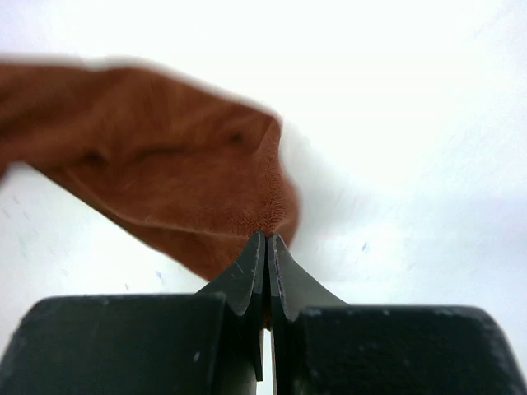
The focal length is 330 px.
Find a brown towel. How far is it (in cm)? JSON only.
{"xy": [176, 160], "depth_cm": 25.3}
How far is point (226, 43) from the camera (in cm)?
25.0
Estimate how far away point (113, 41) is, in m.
0.254
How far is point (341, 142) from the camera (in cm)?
25.7
